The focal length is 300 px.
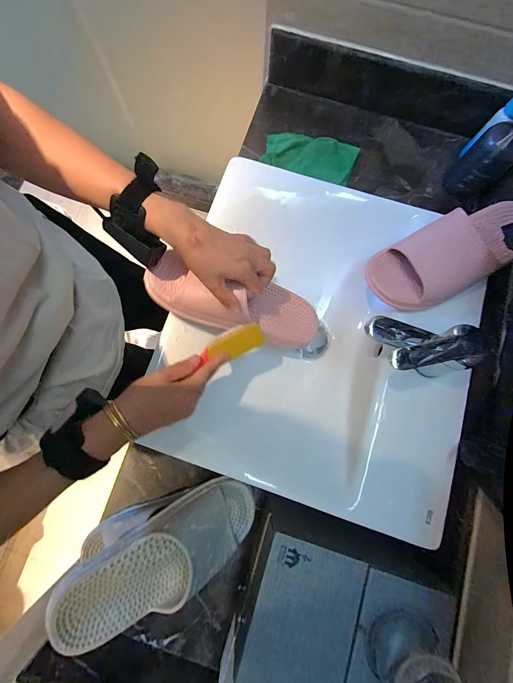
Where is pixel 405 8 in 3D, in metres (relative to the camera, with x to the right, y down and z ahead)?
(0.253, -0.570, 0.481)

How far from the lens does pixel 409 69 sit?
555mm

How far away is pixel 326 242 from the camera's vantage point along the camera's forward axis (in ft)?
1.677

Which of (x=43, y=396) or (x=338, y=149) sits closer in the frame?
(x=43, y=396)

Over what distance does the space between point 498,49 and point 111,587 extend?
40.10 inches

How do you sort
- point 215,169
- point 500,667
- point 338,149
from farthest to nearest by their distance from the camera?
point 215,169, point 338,149, point 500,667

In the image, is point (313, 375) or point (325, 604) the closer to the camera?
point (325, 604)

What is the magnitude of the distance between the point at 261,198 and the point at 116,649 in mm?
729

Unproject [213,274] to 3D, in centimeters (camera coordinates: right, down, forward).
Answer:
(-4.7, -7.5, 31.8)

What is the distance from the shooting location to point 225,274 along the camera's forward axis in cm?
32.6

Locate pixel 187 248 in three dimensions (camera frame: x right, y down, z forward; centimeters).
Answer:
(-7.1, -9.9, 30.2)

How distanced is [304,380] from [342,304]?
15.1 cm

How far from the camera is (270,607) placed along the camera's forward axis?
382 mm

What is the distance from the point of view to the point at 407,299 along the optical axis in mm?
424

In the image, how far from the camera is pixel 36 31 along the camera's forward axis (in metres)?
0.817

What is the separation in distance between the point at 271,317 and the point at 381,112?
22.86 inches

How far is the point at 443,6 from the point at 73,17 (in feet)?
3.182

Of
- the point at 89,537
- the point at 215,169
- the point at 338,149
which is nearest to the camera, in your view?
the point at 89,537

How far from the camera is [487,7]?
18.01 inches

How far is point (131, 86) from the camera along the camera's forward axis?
926 mm

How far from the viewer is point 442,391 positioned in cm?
42.7

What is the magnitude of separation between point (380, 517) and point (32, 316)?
459 mm

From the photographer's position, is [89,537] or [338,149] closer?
[89,537]
